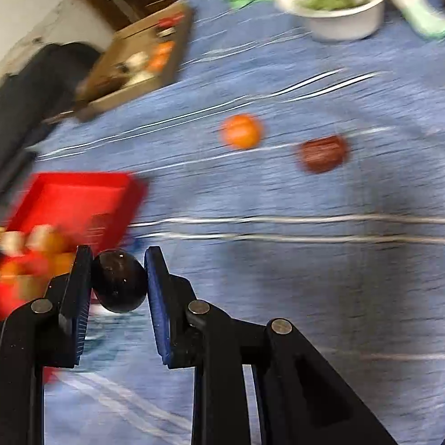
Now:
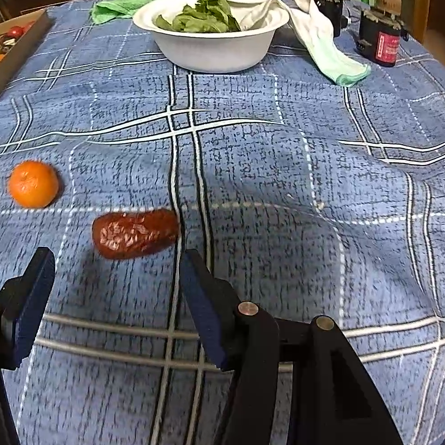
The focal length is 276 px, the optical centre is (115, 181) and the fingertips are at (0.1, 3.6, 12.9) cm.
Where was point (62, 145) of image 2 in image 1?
[252, 105]
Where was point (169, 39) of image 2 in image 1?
[309, 19]
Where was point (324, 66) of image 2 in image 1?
[420, 26]
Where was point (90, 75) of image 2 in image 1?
[252, 52]
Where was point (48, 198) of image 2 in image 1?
[257, 141]
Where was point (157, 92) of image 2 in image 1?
[310, 61]
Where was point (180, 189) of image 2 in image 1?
[346, 123]
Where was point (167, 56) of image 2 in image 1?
[307, 33]
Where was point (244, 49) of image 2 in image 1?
[363, 20]
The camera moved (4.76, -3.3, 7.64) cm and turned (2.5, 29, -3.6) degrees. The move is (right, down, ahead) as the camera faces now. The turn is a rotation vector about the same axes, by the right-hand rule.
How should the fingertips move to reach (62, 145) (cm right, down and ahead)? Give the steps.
In image 1: (252, 105)
Lens distortion: too large to triangulate
Estimated depth ≈ 20.2 cm
Right of the camera = (x − centre x) × depth / focal length = (62 − 115) × 20.2 / 276 = -3.9 cm
Down from the camera = (y − centre y) × depth / focal length = (145 − 181) × 20.2 / 276 = -2.6 cm
Offset = (right, down, depth) − fingertips = (-3.9, -2.6, 20.2) − (0.1, 3.6, 12.9) = (-4.0, -6.2, 7.3) cm
Between the fingers? no
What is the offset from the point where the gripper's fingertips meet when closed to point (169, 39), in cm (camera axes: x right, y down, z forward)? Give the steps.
In image 1: (309, 19)
Lens distortion: too large to triangulate
Estimated depth ≈ 20.7 cm
Right of the camera ≈ 4.5 cm
Down from the camera ≈ -11.9 cm
Offset = (right, down, depth) − fingertips = (4.5, -11.9, 20.7) − (0.1, 3.6, 12.9) = (4.4, -15.5, 7.8) cm
Between the fingers? no
